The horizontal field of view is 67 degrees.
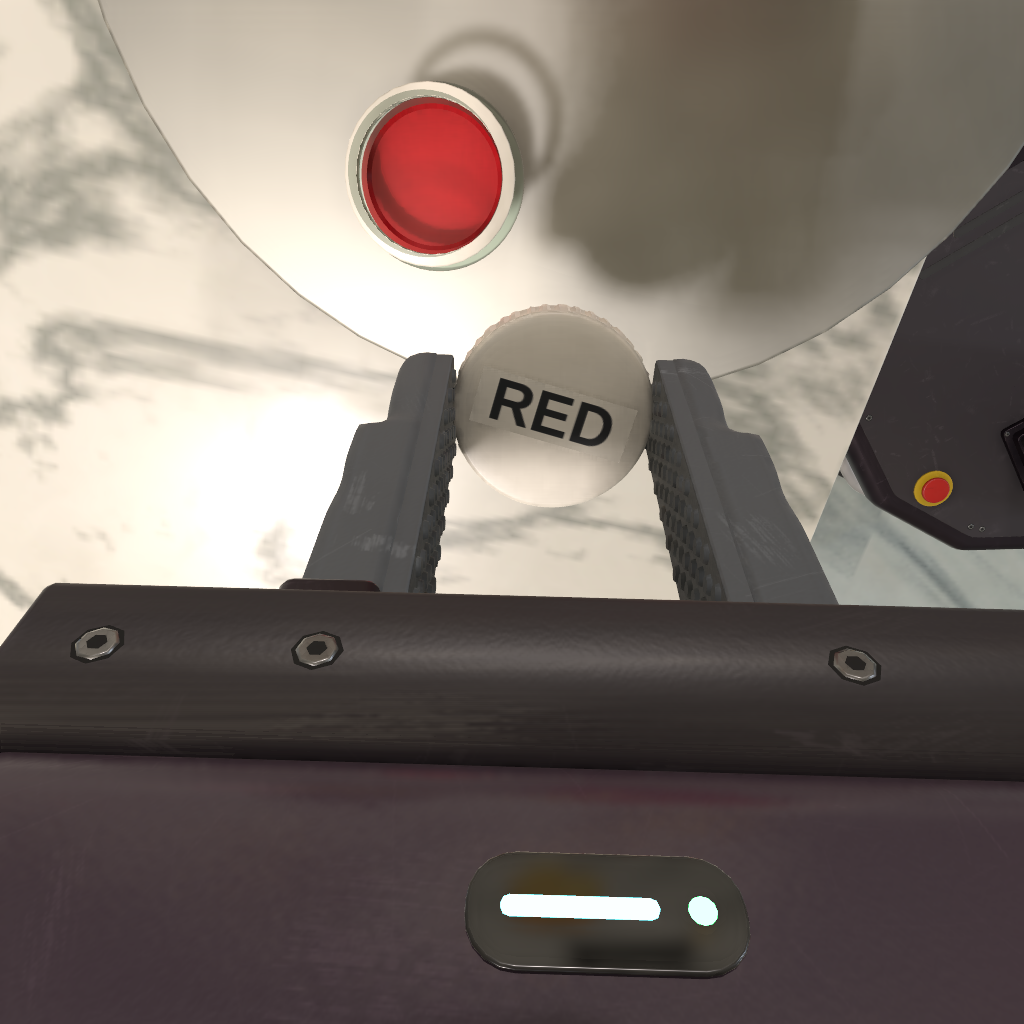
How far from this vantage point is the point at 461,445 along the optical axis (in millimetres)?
159

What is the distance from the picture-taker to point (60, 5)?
0.278 meters

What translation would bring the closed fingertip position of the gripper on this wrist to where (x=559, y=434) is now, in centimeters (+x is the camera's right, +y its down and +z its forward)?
(0.1, 0.8, -0.5)

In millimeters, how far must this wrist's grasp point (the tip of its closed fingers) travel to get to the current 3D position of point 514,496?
22

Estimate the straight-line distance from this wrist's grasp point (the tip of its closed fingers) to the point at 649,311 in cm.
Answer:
8.3

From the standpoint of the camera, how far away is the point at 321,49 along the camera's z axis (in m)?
0.205

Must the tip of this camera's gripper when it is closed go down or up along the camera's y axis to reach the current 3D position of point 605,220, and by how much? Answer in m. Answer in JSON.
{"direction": "up", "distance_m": 0.060}

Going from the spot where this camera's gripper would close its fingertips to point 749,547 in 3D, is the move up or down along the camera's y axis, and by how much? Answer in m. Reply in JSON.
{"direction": "down", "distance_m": 0.029}

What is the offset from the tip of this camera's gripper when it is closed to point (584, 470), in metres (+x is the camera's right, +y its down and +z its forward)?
(0.007, 0.015, -0.002)

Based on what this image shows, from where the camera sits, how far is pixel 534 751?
0.064m

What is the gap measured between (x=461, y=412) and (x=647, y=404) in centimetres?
3.8

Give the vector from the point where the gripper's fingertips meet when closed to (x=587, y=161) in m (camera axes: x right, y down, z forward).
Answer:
(0.013, -0.074, 0.052)

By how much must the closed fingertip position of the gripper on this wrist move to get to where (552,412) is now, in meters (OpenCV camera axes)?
(0.000, 0.004, -0.007)

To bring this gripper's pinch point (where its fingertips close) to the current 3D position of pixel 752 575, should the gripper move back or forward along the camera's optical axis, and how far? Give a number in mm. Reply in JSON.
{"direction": "back", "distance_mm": 61}

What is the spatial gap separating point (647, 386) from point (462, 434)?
39 mm

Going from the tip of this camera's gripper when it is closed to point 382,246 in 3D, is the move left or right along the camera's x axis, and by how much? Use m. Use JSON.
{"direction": "left", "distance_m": 0.041}

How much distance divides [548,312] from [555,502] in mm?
39

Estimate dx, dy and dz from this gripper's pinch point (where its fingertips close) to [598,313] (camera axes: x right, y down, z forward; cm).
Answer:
(1.7, -3.5, 6.7)

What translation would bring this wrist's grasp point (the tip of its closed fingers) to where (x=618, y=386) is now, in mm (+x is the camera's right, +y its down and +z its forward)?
(13, -1, -8)

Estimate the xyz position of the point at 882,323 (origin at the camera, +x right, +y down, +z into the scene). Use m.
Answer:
(0.152, -0.078, 0.316)
